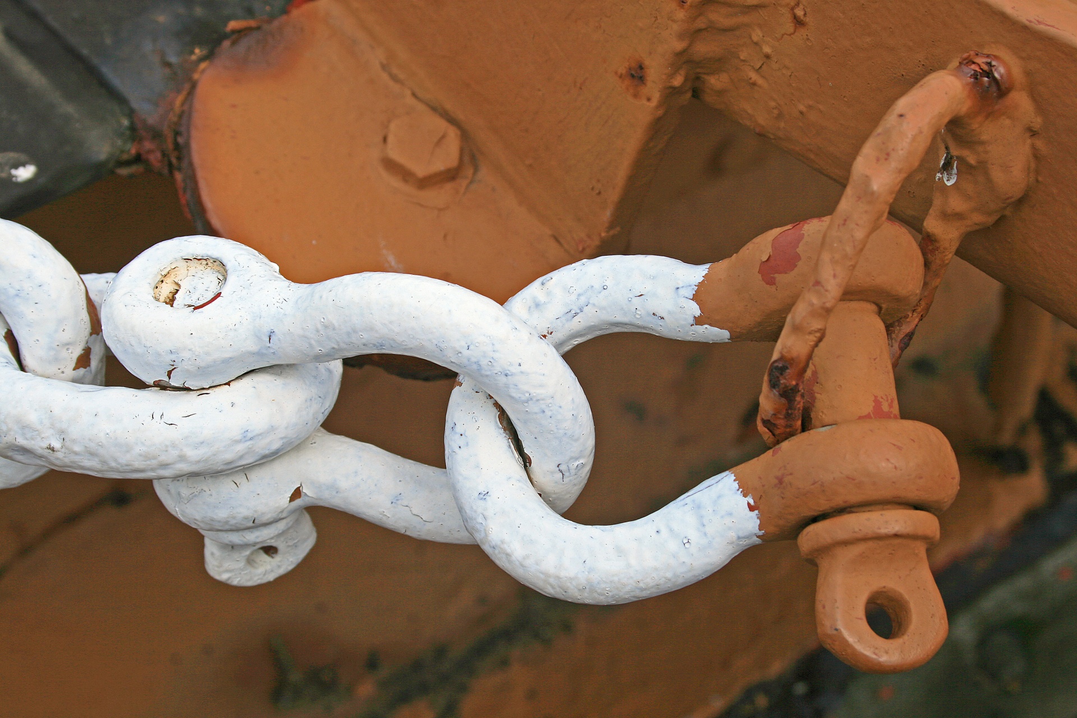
which one closer to camera, the bolt or the orange painted shackle at x=852, y=450?
the orange painted shackle
From where this photo was taken, how far away is the rusty metal fitting at x=875, y=185? (Unit: inches)
9.6 inches
For the spot at pixel x=925, y=59 and the spot at pixel x=441, y=36, whose distance to the camera is larger?
the spot at pixel x=441, y=36
Of the spot at pixel x=425, y=109 and the spot at pixel x=828, y=44, which sits deeper in the scene?
the spot at pixel x=425, y=109
Not the pixel distance, the real one: how far is the bolt at x=423, y=148 from the orange painted shackle at x=852, y=450? (Unit: inches)
6.7 inches
